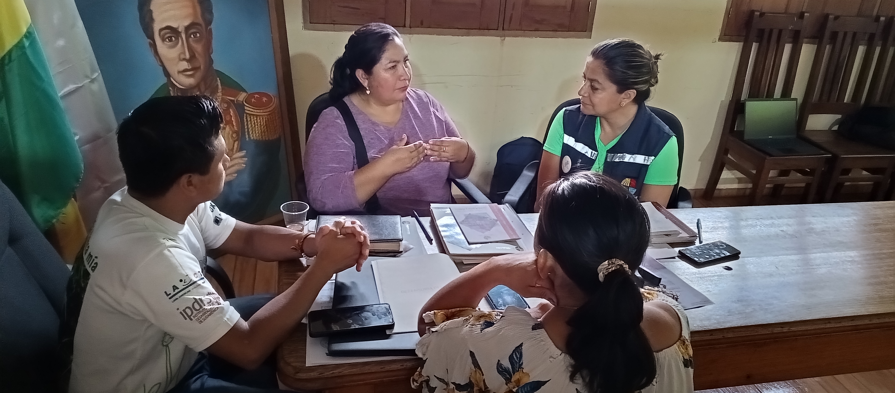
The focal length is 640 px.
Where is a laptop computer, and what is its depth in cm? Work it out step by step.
Pixel: (775, 127)
Opposite edges: (744, 101), (824, 154)
Span in pixels = √((824 − 744)² + (154 − 101)²) = 96 px
Real span ≈ 41.9 cm
Distance = focal length × real span ÷ span in pixels = 640 × 41.9 ÷ 96 = 279.3 cm
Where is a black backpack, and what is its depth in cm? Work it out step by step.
Pixel: (516, 174)
Opposite edges: (513, 208), (524, 136)
Span in pixels = √((524 − 513)² + (208 − 136)²) = 73 px
Real span ≈ 29.0 cm
Distance = focal length × real span ÷ span in pixels = 640 × 29.0 ÷ 73 = 254.2 cm
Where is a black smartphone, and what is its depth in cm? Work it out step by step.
Pixel: (350, 320)
Opposite edges: (308, 324), (392, 316)
Span in pixels = √((392 − 308)² + (324 − 316)²) = 84 px
Real span ≈ 15.1 cm
Distance = focal length × real span ÷ span in pixels = 640 × 15.1 ÷ 84 = 115.0 cm
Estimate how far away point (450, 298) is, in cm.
116.2
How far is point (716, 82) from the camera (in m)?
2.841
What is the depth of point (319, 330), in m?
1.122
